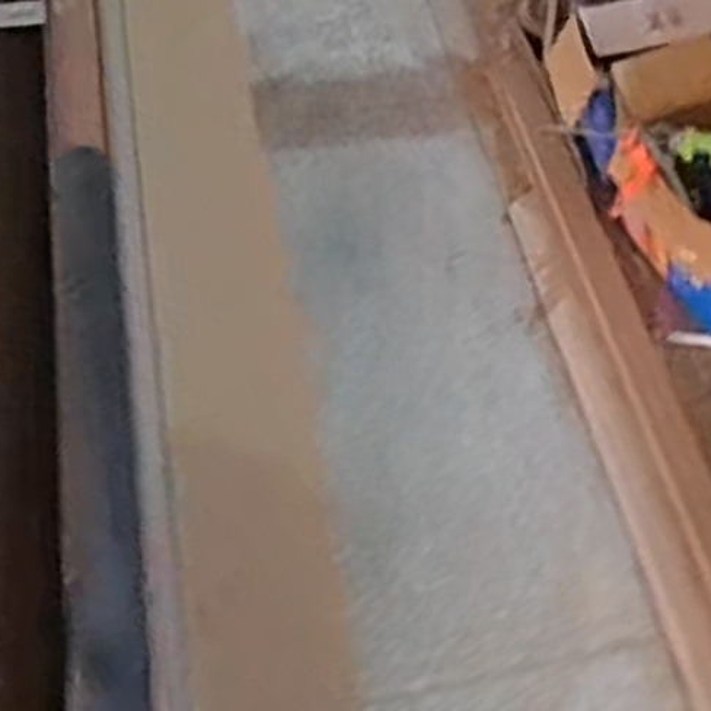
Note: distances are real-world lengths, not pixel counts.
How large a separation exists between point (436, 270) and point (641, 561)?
1.995 ft

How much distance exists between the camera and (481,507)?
5.633 ft

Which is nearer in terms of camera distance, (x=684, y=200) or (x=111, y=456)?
(x=111, y=456)

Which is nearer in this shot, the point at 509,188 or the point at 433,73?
the point at 509,188

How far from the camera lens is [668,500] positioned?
166.5cm

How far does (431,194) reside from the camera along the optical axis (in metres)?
2.004

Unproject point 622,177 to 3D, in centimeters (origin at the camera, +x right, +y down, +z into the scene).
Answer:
(42.9, -28.6, 183.1)

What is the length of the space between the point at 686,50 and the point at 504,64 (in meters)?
0.430

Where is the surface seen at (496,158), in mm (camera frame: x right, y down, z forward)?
(257, -359, 2093)

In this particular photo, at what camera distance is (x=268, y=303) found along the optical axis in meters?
1.882

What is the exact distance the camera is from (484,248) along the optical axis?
1977 millimetres

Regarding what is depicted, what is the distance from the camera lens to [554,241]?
197.8 cm

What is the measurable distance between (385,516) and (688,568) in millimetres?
444

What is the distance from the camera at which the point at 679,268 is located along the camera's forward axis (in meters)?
1.830

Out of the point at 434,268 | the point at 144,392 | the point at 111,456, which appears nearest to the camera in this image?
the point at 111,456

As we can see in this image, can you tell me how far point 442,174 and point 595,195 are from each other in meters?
0.270

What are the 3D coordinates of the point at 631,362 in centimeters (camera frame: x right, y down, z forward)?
(44.4, 1.0, 183.0)

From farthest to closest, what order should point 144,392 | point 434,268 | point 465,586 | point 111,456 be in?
point 434,268
point 465,586
point 144,392
point 111,456

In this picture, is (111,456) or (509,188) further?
(509,188)

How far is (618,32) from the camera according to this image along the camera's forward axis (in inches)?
80.03

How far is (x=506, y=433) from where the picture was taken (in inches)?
70.71

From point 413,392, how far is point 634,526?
1.355ft

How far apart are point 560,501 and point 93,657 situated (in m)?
1.335
